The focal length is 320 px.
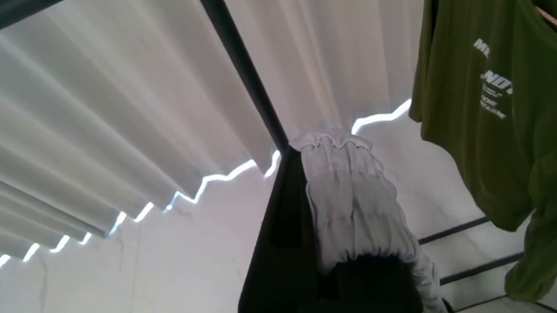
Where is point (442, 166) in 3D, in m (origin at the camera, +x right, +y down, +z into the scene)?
(0.647, 0.039, 1.234)

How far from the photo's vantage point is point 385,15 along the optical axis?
1060mm

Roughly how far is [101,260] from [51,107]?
2.678 feet

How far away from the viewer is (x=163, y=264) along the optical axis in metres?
1.394

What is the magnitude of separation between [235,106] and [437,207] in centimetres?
85.1

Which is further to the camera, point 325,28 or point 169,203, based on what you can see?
point 169,203

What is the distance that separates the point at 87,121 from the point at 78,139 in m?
0.093

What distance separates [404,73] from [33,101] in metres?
1.337

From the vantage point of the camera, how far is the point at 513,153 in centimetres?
48.5

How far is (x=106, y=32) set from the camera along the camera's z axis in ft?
3.035

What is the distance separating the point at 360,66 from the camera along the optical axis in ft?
3.983

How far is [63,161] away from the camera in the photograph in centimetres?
123.3

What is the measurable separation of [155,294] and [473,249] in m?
1.230

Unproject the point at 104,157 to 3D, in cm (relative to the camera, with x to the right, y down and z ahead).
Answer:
(-69.1, 0.4, 125.7)

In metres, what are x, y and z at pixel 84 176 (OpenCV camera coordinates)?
(-0.809, 0.086, 1.321)

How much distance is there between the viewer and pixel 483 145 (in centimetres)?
52.1

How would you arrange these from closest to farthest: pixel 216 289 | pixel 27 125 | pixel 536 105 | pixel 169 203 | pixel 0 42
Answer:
pixel 536 105, pixel 0 42, pixel 27 125, pixel 216 289, pixel 169 203

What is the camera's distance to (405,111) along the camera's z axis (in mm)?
1408

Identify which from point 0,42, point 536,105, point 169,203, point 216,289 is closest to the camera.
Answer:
point 536,105

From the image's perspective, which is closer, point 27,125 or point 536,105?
point 536,105

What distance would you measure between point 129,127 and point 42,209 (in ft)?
2.040

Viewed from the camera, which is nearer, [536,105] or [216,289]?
[536,105]

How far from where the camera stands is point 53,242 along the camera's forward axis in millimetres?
1640
